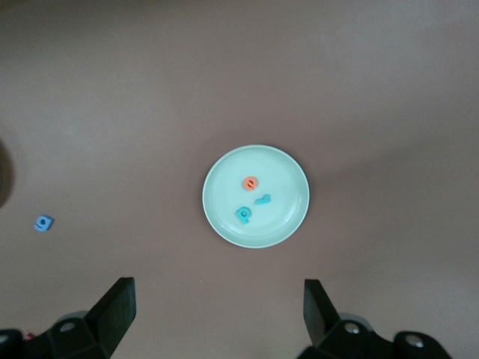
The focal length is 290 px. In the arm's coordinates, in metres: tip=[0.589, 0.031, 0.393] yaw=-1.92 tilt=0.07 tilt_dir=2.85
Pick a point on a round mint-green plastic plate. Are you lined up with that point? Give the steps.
Round mint-green plastic plate: at (272, 220)
Going straight down, the gripper lands at: (232, 173)
Gap right in the image ≈ 0.076 m
Gap up in the image ≈ -0.094 m
Image right, in the arm's axes = (cos(yaw), sin(yaw)) = (cos(-1.92), sin(-1.92)) = (-0.342, -0.940)
Image up, in the arm's axes = (-sin(yaw), cos(yaw)) = (0.940, -0.342)
Move = gap right × image right + gap up × image up = 0.076 × (-0.342, -0.940) + (-0.094) × (0.940, -0.342) = (-0.114, -0.039) m
New position = tip + move = (0.589, 0.031) + (-0.114, -0.039) = (0.475, -0.008) m
Length of the move = √((-0.114)² + (-0.039)²) = 0.120 m
Lined up (within 0.02 m)? 0.120 ≥ 0.02, so no
